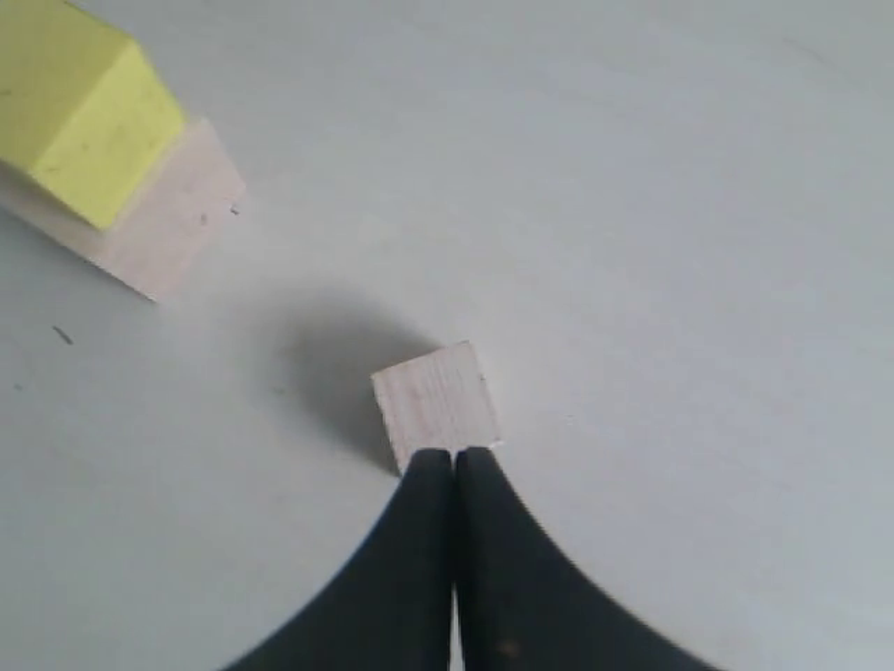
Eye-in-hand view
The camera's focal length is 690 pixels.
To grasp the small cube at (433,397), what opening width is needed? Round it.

A gripper closing on the small cube at (433,397) needs an opening of about 5 centimeters.

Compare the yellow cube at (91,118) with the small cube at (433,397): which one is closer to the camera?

Between the yellow cube at (91,118) and the small cube at (433,397), the one closer to the camera is the yellow cube.

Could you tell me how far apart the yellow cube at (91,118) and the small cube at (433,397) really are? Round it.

The real-world distance between the yellow cube at (91,118) and the small cube at (433,397) is approximately 17 centimeters.

